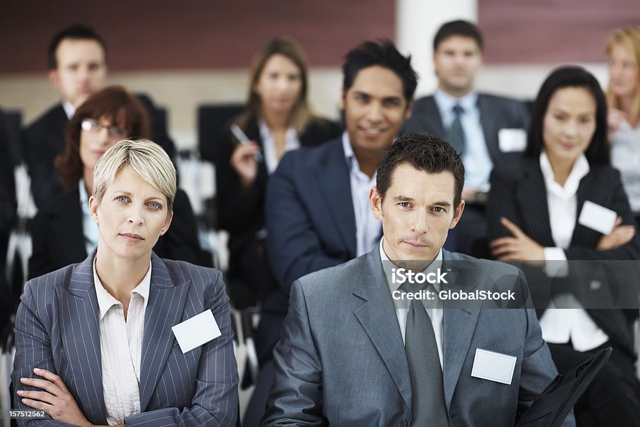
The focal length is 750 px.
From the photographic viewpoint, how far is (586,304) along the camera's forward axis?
2.73 metres

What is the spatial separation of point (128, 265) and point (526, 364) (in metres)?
1.12

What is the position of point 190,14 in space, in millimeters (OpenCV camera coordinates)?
(-1402, -2149, 8086)

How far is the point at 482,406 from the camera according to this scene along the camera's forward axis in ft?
6.61

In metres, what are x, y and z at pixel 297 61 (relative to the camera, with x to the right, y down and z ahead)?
(-0.12, -0.83, 4.11)

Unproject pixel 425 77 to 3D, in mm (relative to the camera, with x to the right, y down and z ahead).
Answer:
(799, -1028, 5641)

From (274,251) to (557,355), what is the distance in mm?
1082

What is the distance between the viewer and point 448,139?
419cm

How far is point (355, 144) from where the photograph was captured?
2.99m

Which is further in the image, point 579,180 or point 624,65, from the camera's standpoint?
point 624,65

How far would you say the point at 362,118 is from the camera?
297 centimetres

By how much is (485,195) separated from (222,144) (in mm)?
1374

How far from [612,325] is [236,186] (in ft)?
6.09

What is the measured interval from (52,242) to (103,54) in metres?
1.59

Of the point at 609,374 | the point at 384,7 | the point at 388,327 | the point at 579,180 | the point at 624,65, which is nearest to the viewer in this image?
the point at 388,327

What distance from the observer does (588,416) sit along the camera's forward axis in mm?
2496

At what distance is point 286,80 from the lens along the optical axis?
405 centimetres

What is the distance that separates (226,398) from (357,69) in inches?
60.1

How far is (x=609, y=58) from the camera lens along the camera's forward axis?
4004 mm

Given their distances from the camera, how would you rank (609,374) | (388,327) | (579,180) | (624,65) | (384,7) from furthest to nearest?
(384,7)
(624,65)
(579,180)
(609,374)
(388,327)

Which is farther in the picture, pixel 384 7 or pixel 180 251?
pixel 384 7

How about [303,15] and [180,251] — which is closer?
[180,251]

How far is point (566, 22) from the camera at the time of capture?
26.5 feet
